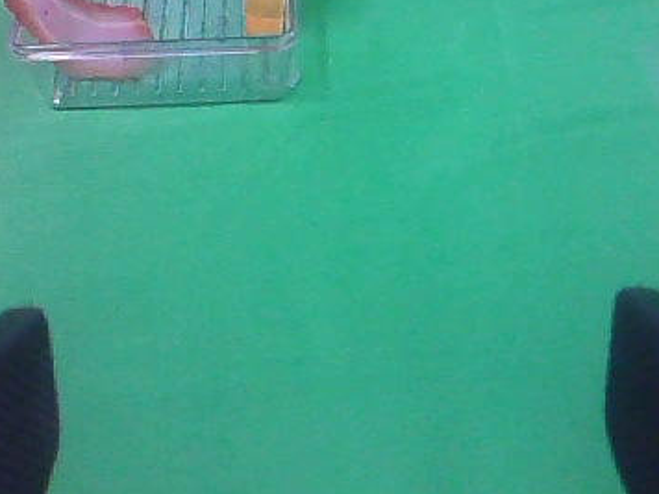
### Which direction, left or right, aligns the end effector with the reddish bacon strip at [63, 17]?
left

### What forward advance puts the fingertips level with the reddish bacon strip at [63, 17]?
around 337 mm

